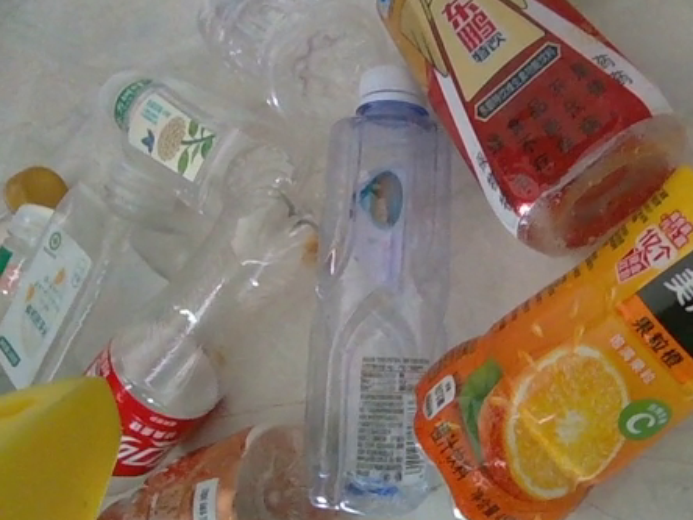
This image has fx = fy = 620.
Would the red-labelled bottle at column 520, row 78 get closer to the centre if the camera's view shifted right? yes
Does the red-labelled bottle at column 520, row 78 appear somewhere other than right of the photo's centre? no
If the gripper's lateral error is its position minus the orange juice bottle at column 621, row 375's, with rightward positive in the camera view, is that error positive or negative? negative
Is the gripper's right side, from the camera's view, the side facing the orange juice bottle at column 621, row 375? yes
